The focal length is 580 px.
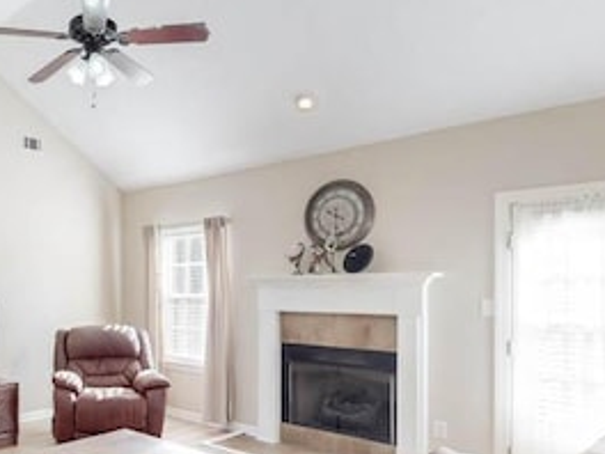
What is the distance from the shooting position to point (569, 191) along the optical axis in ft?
13.9

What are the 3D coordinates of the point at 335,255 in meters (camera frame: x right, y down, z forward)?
(0.19, 0.26, 5.01)

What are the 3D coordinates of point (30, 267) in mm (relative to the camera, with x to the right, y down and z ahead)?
(-2703, 385, 5267)

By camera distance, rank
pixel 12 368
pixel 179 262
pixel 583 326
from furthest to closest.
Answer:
pixel 179 262, pixel 12 368, pixel 583 326

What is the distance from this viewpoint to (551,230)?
426cm

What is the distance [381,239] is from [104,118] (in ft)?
8.96

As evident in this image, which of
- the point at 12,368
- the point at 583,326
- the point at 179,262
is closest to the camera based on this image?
the point at 583,326

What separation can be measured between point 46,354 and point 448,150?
4011mm

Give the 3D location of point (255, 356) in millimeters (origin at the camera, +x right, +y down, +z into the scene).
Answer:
(-482, 1209, 5366)

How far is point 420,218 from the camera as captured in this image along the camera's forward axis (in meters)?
4.73

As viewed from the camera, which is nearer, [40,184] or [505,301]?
[505,301]

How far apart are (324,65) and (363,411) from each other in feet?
8.84

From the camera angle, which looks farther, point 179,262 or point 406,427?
point 179,262

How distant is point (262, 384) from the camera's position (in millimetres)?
5199

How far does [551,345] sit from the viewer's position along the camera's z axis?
4.20 m

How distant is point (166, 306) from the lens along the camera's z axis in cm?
611

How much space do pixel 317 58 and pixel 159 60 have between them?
122cm

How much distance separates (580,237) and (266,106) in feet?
7.40

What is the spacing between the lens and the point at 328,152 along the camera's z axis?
515cm

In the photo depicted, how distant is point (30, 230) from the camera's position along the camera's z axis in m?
5.30

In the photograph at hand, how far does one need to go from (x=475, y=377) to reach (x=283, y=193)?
2.11m

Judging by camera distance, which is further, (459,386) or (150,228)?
(150,228)

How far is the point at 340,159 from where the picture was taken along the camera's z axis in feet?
16.7
